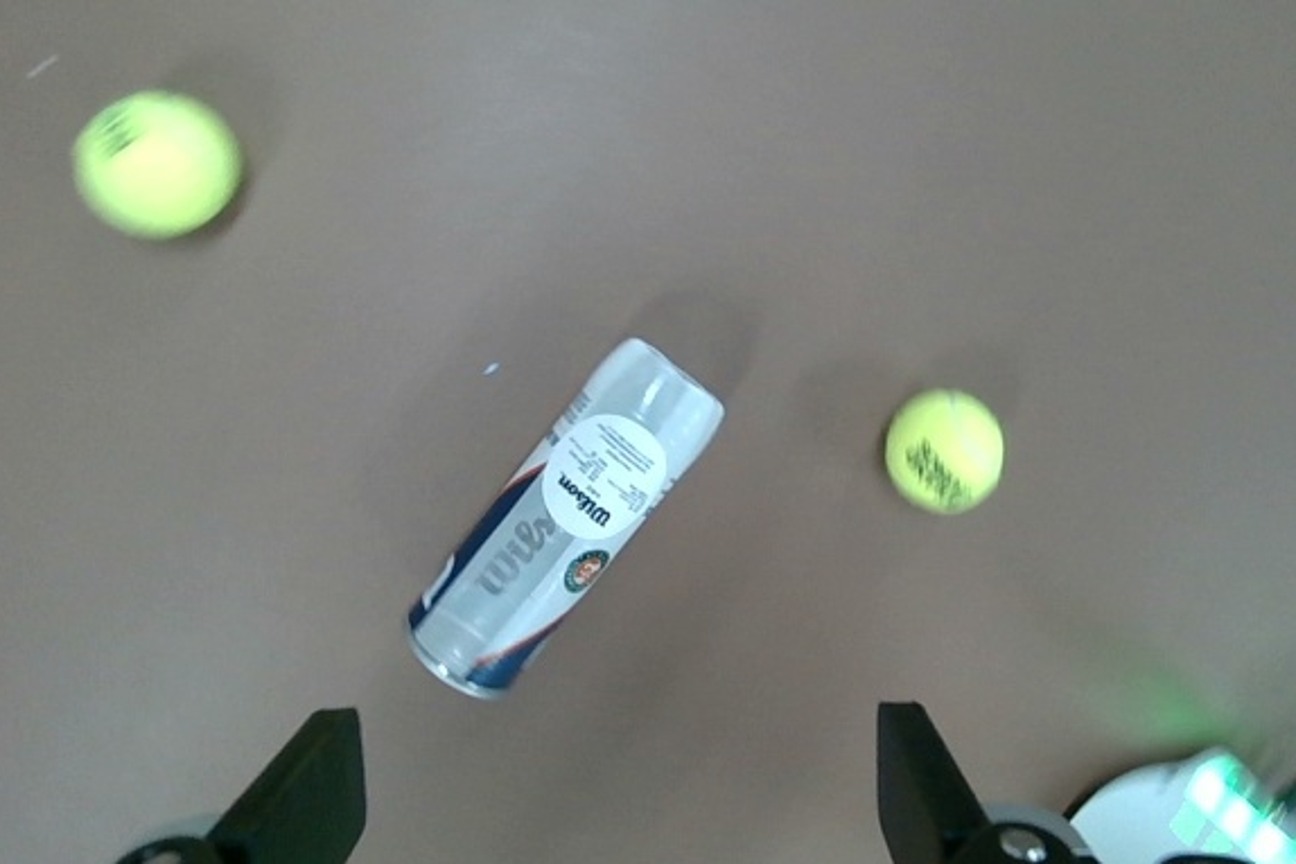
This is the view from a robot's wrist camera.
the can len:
21.3 cm
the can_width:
7.1 cm
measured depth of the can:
46.9 cm
